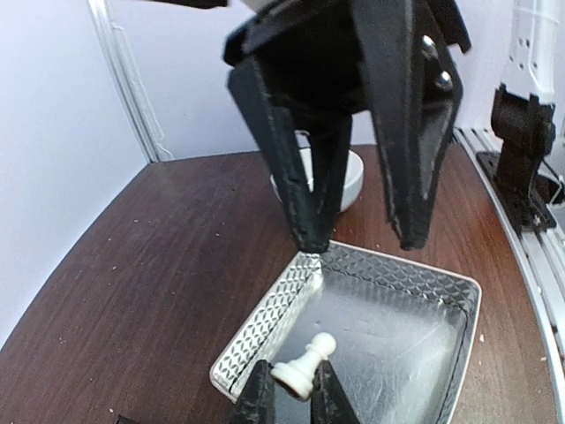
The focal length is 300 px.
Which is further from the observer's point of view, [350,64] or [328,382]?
[350,64]

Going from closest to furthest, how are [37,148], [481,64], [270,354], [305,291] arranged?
[270,354]
[305,291]
[37,148]
[481,64]

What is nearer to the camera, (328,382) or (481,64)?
(328,382)

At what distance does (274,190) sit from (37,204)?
443 millimetres

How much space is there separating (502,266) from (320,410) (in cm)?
31.1

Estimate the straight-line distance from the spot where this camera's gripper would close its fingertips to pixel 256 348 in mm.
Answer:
176

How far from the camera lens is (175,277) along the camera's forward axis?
357 millimetres

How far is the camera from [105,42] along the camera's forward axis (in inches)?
20.45

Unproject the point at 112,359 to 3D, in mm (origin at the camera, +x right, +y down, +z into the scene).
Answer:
(-201, 156, 270)

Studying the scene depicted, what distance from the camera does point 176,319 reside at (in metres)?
0.31

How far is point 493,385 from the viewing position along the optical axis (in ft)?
0.60

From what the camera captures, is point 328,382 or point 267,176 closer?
point 328,382

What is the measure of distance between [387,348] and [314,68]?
228mm

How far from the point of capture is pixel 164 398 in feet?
0.76

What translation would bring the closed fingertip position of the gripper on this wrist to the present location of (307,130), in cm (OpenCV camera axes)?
(0.7, -9.5, 4.0)

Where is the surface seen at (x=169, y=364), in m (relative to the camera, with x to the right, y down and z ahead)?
(-0.122, 0.145, 0.261)

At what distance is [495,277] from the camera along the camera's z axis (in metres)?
0.27

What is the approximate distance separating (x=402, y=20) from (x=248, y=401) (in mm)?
109

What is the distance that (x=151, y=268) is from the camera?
37.9 centimetres

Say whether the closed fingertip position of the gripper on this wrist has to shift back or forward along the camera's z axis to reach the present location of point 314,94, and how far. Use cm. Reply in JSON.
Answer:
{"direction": "forward", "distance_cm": 3.2}

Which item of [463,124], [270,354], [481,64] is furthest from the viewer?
[463,124]

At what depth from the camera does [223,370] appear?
21.5 centimetres

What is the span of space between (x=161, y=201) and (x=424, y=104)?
1.656ft

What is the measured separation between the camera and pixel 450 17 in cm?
9.0

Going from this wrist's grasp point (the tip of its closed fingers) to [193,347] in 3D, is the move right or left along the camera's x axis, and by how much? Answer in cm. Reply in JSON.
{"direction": "left", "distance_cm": 9.9}

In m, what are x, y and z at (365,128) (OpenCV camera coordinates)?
(0.144, -0.178, 0.542)

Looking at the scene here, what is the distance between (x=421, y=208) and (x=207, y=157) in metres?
0.60
